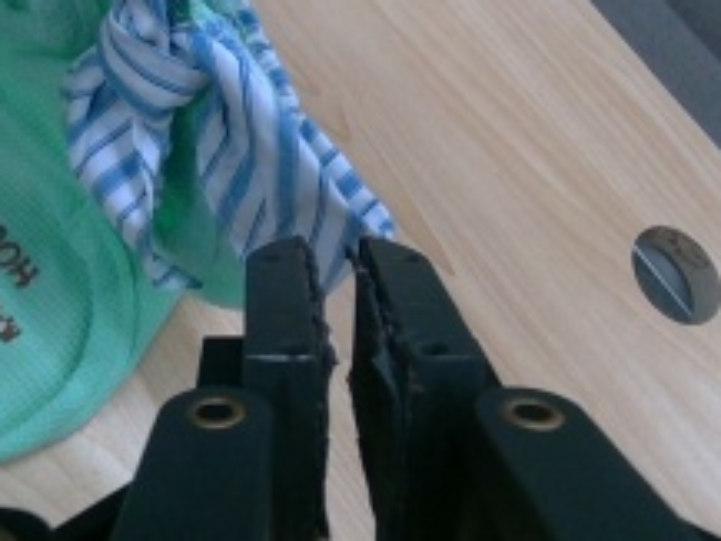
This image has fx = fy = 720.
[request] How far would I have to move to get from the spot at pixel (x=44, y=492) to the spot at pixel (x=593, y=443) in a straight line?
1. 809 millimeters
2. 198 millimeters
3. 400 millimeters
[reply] 2.
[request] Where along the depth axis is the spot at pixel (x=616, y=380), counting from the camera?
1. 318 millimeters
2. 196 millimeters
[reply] 1.
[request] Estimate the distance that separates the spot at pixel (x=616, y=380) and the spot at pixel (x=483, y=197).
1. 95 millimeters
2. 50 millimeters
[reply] 1.
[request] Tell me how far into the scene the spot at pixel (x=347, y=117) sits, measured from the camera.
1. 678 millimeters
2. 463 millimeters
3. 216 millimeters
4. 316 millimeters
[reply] 4.
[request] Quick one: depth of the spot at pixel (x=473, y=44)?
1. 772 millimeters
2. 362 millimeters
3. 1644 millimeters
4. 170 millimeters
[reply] 2.
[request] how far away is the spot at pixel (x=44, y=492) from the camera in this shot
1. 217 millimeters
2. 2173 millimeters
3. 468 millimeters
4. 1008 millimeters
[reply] 1.
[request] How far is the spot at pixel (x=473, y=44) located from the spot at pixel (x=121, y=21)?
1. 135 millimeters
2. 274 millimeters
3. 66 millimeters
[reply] 2.
